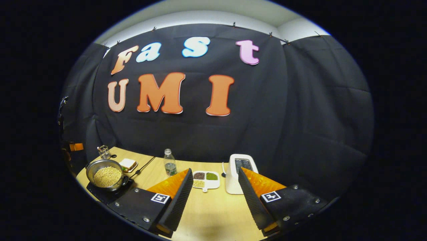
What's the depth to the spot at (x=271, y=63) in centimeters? 55.3 cm
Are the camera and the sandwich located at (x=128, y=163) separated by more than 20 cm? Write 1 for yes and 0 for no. 1
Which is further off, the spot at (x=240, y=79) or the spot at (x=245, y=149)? The spot at (x=245, y=149)
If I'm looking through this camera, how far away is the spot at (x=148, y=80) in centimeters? 56.4 cm
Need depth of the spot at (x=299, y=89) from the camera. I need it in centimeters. 54.0 cm
